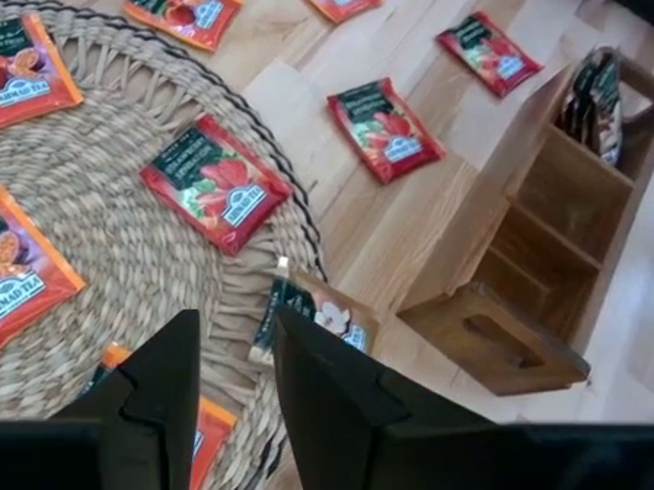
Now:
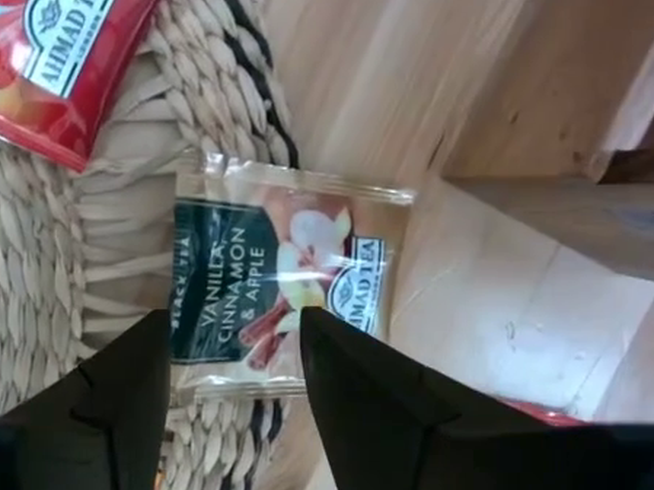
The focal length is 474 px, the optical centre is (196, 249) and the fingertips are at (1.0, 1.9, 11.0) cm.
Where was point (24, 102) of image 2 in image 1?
[217, 224]
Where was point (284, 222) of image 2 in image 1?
[319, 303]
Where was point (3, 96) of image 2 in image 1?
[210, 220]
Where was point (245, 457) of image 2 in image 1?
[281, 429]
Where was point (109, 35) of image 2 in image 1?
[257, 211]
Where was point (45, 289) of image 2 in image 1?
[199, 307]
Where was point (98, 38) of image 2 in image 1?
[253, 209]
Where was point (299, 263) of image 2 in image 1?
[324, 322]
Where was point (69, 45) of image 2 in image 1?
[241, 209]
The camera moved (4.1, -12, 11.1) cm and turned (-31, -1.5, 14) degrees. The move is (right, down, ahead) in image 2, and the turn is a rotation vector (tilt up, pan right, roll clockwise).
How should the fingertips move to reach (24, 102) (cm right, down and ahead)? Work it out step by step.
Same point in image 1: (217, 224)
Lens distortion: small
With the camera's turn undone = (217, 224) rotated by (31, 1.5, -14) degrees = (191, -76)
Shift in y = -76 - 102 = -178 px
Pixels from centre = -76 - 249 = -325 px
Depth = (focal length × move down - pixels from centre × move ahead) / shift = (474 × (-12) - (-325) × 11.1) / (-178) = (-5688 - (-3607.5)) / (-178) = -2080.5 / (-178) = 11.7 cm
Right of the camera = (x - centre x) × depth / focal length = (24 - 196) × 11.7 / 474 = -4.2 cm
Down from the camera = (y - centre y) × depth / focal length = (102 - 249) × 11.7 / 474 = -3.6 cm
From the fingertips = (right, down, depth) - fingertips = (-4.2, -3.6, 11.7) - (1.0, 1.9, 11.0) = (-5.2, -5.5, 0.7) cm
Would the fingertips close on that exact spot? no
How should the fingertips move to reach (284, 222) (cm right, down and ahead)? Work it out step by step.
Same point in image 1: (319, 303)
Lens distortion: small
With the camera's turn undone = (319, 303) rotated by (31, 1.5, -14) degrees = (323, -4)
Shift in y = -4 - 222 = -226 px
Pixels from centre = -4 - 249 = -253 px
Depth = (focal length × move down - pixels from centre × move ahead) / shift = (474 × (-12) - (-253) × 11.1) / (-226) = (-5688 - (-2808.3)) / (-226) = -2879.7 / (-226) = 12.7 cm
Right of the camera = (x - centre x) × depth / focal length = (284 - 196) × 12.7 / 474 = 2.4 cm
Down from the camera = (y - centre y) × depth / focal length = (222 - 249) × 12.7 / 474 = -0.7 cm
From the fingertips = (right, down, depth) - fingertips = (2.4, -0.7, 12.7) - (1.0, 1.9, 11.0) = (1.4, -2.6, 1.7) cm
Would the fingertips close on that exact spot? no
